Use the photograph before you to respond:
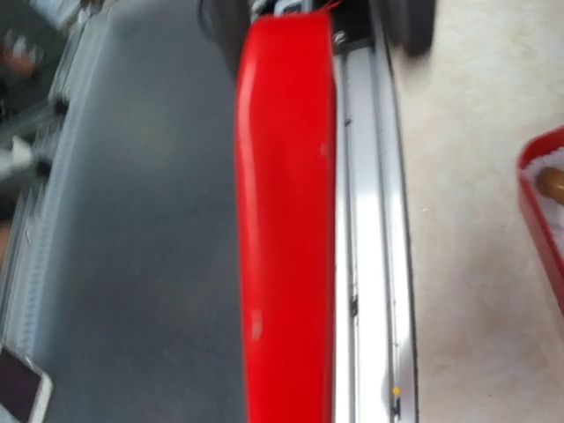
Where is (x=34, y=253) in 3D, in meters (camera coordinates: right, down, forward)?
(-0.342, 0.058, 0.585)

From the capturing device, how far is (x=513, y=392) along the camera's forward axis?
0.262 metres

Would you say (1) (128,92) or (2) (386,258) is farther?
(1) (128,92)

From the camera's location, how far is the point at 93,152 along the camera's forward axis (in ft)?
1.955

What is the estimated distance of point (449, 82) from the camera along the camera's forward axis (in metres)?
0.370

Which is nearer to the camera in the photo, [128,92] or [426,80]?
[426,80]

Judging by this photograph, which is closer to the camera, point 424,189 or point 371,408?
point 371,408

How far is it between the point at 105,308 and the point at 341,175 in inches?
11.62

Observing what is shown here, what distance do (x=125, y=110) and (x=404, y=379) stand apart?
0.490 meters

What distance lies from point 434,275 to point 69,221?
0.466 metres

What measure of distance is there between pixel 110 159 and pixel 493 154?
45.6 cm

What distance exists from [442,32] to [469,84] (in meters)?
0.069

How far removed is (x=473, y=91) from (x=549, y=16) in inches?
4.05

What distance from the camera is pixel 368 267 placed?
0.348 m

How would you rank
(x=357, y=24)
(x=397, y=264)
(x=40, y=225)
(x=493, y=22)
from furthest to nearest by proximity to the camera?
1. (x=40, y=225)
2. (x=357, y=24)
3. (x=493, y=22)
4. (x=397, y=264)

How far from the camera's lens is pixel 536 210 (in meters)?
0.249

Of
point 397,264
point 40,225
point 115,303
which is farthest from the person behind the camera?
point 40,225

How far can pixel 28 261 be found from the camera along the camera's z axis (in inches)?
23.16

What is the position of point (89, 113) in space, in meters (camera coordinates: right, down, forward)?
(-0.284, -0.149, 0.641)

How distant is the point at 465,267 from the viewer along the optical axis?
31.0 cm

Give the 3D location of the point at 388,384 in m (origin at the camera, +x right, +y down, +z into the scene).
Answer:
(0.080, 0.124, 0.307)

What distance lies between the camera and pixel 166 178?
0.497m

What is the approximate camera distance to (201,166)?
18.74 inches
